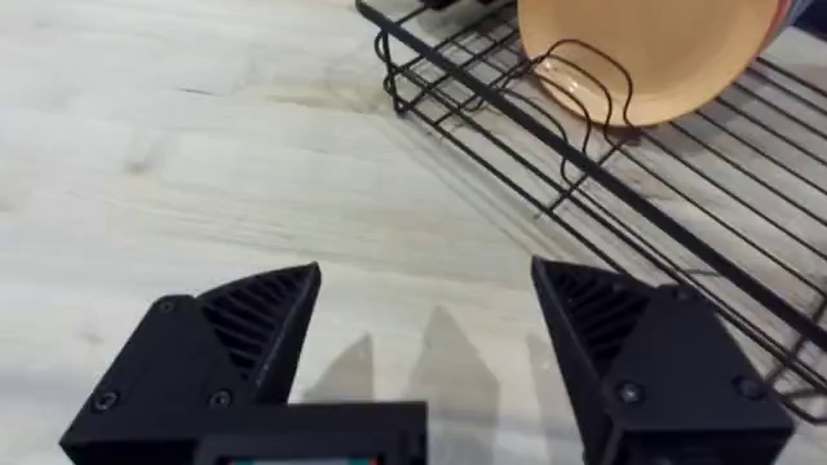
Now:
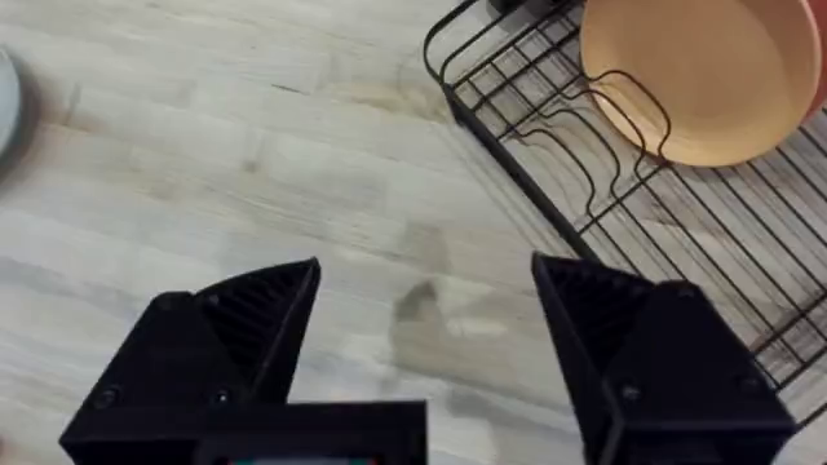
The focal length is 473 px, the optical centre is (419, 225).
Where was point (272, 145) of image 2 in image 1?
[169, 145]
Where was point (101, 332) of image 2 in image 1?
out of view
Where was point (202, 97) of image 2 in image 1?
[86, 102]
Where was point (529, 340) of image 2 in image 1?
[519, 347]
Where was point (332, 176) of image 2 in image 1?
[246, 173]
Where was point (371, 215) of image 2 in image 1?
[295, 211]
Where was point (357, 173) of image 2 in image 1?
[278, 168]
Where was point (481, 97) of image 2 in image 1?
[421, 90]
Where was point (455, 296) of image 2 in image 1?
[412, 299]
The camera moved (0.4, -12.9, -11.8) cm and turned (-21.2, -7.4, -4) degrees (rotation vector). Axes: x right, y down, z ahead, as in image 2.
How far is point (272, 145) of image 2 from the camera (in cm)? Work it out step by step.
Same point in image 1: (169, 145)
Lens distortion: small
Without the rotation = (169, 145) rotated by (21.2, 7.4, 4) degrees = (226, -63)
Shift in y = -63 - 145 = -208 px
Pixels from centre = -63 - 225 = -288 px
Depth = (focal length * move down - pixels from centre * move ahead) / shift = (473 * (-12.9) - (-288) * (-11.8)) / (-208) = (-6101.7 - 3398.4) / (-208) = -9500.1 / (-208) = 45.7 cm
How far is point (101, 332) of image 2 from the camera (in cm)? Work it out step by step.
Same point in image 1: out of view, so can't triangulate
Estimated depth: about 44.1 cm
